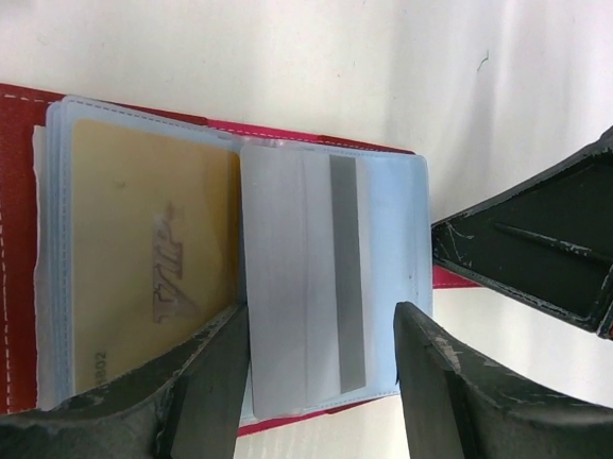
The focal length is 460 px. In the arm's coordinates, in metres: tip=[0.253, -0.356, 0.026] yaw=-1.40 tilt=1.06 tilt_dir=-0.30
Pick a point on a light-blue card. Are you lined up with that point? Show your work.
Light-blue card: at (304, 276)
Spot straight below the gripper: (310, 312)
Offset right in the image ≈ -0.002 m
Offset up in the image ≈ 0.012 m
Image right, in the arm's axes = (cos(yaw), sin(yaw)) = (cos(-1.40), sin(-1.40)) = (0.170, -0.985)
Image up, in the arm's axes = (-sin(yaw), cos(yaw)) = (0.985, 0.170)
Move = offset right × image right + offset up × image up = -0.002 × (0.170, -0.985) + 0.012 × (0.985, 0.170) = (0.011, 0.004) m
New position = tip + move = (0.253, -0.356) + (0.011, 0.004) = (0.264, -0.352) m
Length of the move = √(0.011² + 0.004²) = 0.012 m
Lined up (within 0.02 m)? 0.012 < 0.02, so yes
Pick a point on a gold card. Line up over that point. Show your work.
Gold card: at (145, 266)
Spot straight below the gripper: (310, 312)
Offset right in the image ≈ -0.053 m
Offset up in the image ≈ 0.015 m
Image right, in the arm's axes = (cos(yaw), sin(yaw)) = (cos(-1.40), sin(-1.40)) = (0.170, -0.985)
Image up, in the arm's axes = (-sin(yaw), cos(yaw)) = (0.985, 0.170)
Move = offset right × image right + offset up × image up = -0.053 × (0.170, -0.985) + 0.015 × (0.985, 0.170) = (0.006, 0.055) m
New position = tip + move = (0.253, -0.356) + (0.006, 0.055) = (0.259, -0.301) m
Length of the move = √(0.006² + 0.055²) = 0.055 m
Lined up already (within 0.02 m)? 0.055 ≥ 0.02, so no
